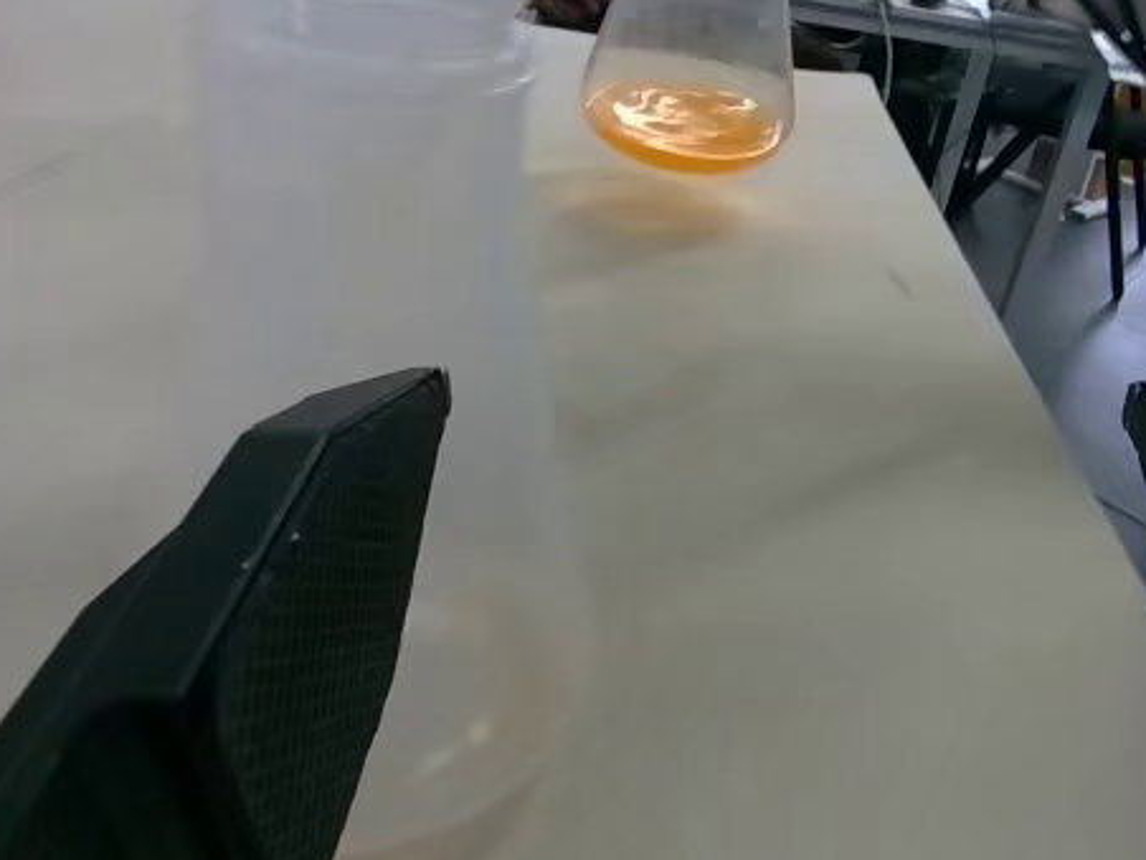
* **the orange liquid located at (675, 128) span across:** 38 mm
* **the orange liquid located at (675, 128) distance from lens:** 436 mm
